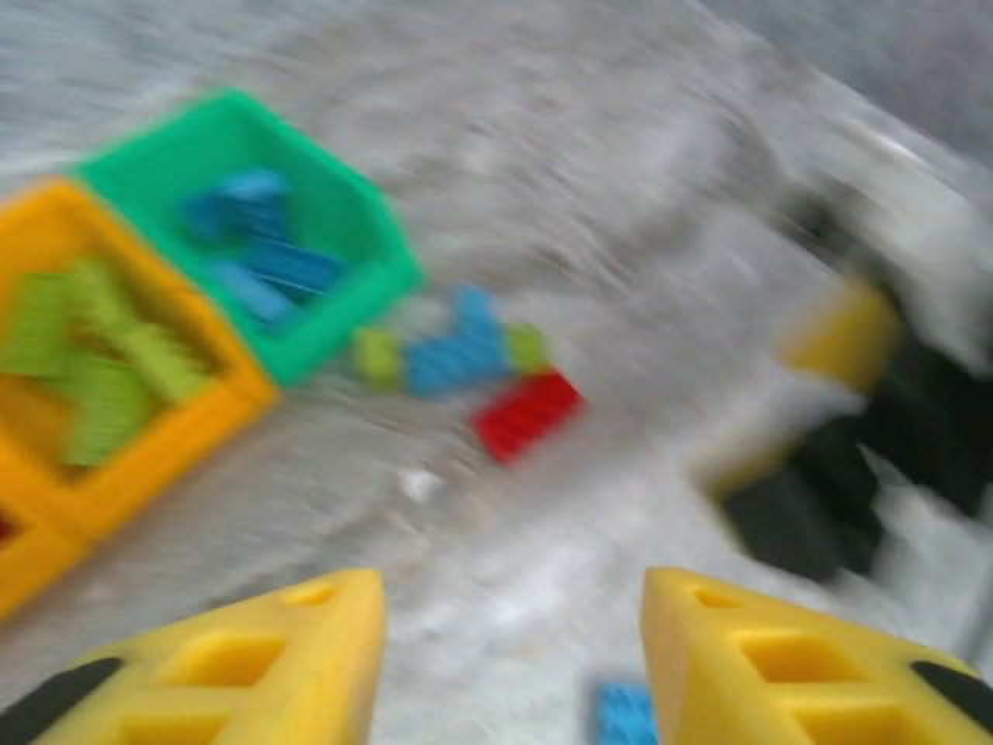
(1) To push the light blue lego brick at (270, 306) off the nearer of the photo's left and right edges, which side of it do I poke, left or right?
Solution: right
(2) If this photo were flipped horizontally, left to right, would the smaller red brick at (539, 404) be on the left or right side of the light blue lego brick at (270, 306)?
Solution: left
